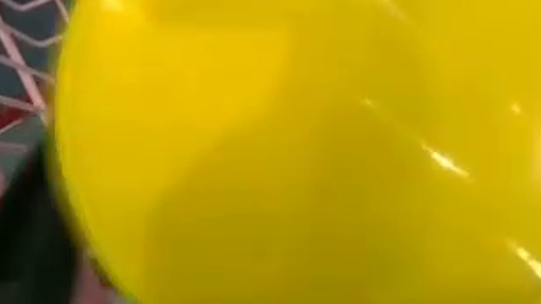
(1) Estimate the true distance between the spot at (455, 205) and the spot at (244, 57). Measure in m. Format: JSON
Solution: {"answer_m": 0.03}
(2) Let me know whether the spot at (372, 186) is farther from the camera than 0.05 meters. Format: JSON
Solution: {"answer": true}
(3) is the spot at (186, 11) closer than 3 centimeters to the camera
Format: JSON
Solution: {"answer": false}
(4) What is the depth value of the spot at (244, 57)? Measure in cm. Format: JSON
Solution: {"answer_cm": 8}
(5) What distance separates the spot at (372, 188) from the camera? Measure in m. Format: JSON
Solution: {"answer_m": 0.08}
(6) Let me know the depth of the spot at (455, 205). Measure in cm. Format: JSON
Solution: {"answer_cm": 8}
